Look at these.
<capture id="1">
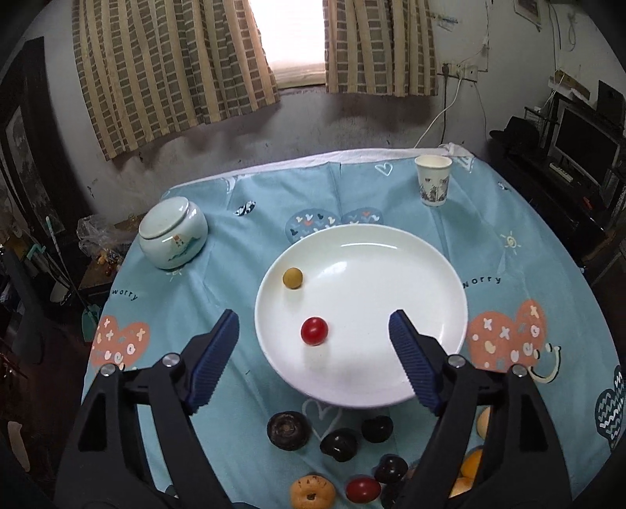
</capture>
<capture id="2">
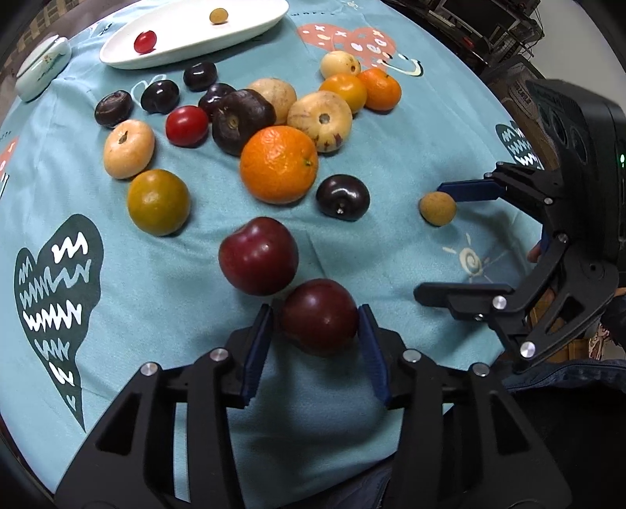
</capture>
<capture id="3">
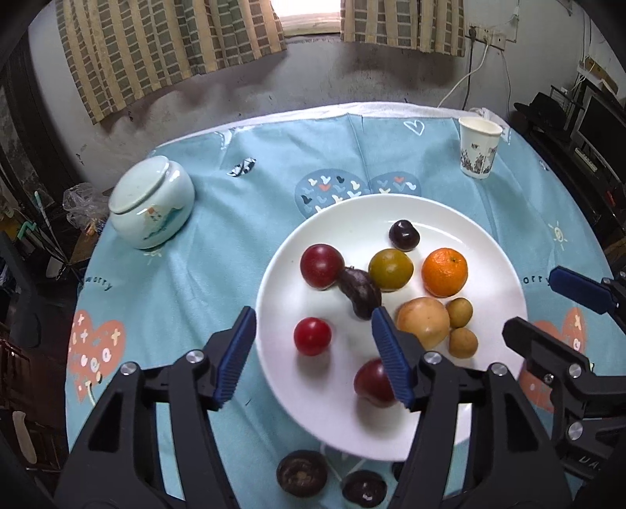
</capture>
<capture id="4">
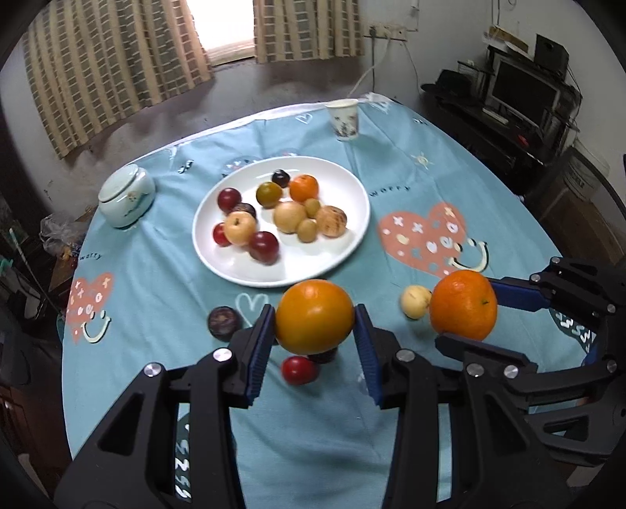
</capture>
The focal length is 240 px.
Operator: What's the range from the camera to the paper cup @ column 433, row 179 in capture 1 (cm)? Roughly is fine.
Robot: 38 centimetres
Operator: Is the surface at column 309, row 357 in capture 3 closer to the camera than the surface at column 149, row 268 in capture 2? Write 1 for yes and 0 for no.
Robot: 0
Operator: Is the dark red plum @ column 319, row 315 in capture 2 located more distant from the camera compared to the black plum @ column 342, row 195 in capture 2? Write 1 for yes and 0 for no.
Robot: 0
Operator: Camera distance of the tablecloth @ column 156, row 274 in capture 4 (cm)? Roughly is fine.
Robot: 31 centimetres
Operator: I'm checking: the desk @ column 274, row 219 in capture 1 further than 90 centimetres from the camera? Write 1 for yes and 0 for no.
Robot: 0
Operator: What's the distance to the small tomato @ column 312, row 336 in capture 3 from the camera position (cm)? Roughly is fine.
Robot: 18 centimetres
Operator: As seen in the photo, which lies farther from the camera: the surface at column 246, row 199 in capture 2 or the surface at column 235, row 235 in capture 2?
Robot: the surface at column 246, row 199 in capture 2
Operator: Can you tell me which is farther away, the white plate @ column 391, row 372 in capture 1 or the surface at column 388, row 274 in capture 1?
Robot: the surface at column 388, row 274 in capture 1
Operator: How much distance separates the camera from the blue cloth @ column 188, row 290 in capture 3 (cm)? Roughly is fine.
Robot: 24 centimetres
